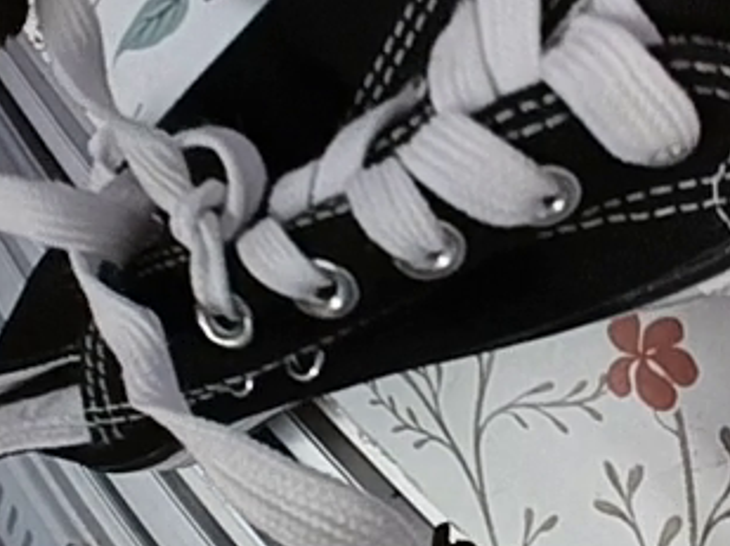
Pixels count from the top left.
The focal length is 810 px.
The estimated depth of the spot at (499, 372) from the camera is 0.16 m.
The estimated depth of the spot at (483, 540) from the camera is 0.16 m.
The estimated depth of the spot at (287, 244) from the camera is 0.11 m.
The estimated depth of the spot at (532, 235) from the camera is 0.11 m.
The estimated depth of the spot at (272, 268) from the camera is 0.11 m.
